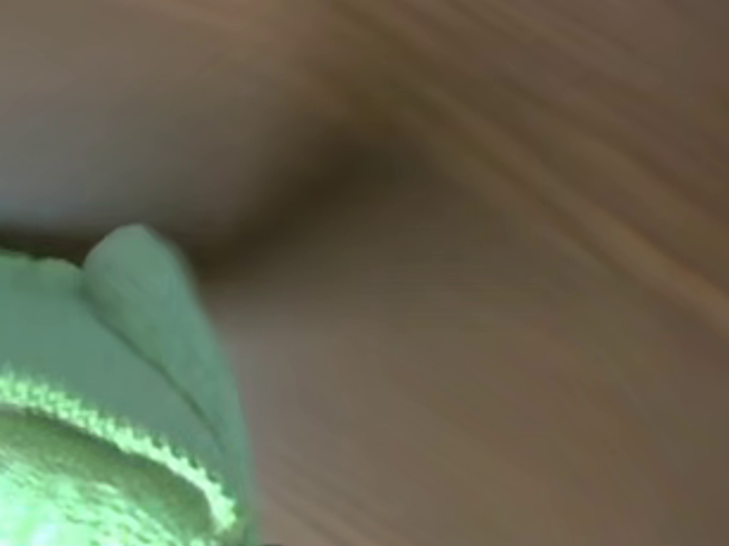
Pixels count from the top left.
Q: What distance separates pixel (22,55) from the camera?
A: 33.8 cm
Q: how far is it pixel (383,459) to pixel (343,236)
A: 10.5 cm
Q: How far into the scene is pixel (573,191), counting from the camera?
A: 37.1 cm
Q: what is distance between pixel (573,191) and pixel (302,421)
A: 16.1 cm
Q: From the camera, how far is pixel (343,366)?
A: 35.9 cm
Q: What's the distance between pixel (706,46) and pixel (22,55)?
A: 30.7 cm
